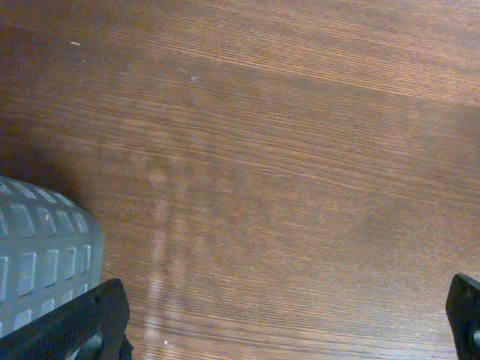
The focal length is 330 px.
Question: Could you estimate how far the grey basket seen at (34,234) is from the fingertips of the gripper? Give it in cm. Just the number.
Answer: 19.6

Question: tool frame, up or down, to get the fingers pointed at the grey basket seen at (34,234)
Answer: down

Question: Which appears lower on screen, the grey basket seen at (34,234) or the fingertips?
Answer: the fingertips

